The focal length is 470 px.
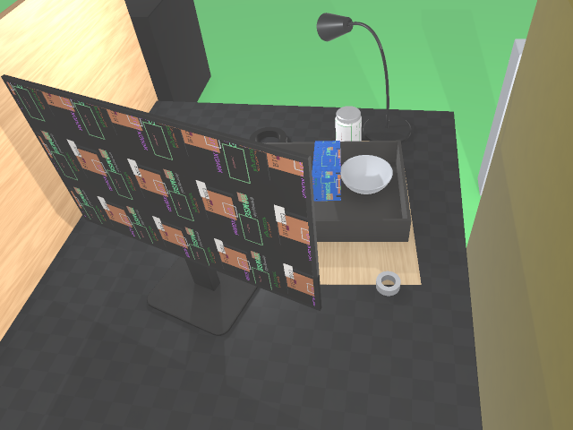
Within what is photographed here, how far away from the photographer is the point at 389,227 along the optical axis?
111.3 cm

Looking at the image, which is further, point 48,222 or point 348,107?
point 348,107

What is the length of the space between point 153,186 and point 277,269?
0.270m

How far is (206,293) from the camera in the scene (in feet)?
3.562

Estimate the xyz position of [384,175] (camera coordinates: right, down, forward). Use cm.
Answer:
(26.6, -10.8, 127.9)

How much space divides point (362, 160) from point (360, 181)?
2.35 inches

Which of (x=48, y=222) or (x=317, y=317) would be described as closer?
(x=317, y=317)

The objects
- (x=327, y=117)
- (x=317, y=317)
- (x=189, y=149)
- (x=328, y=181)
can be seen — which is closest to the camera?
(x=189, y=149)

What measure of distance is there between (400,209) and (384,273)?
224 mm

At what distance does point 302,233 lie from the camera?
749 mm

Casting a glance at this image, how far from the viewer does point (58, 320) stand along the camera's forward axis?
1.087m

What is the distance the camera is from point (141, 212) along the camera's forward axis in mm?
966

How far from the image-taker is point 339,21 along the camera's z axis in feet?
4.327

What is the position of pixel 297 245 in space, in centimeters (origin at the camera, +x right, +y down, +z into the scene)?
(1.9, 5.1, 78.0)

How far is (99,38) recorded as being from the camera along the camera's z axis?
1.336 m

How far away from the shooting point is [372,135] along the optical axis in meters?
1.410

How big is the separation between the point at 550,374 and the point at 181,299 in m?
0.797
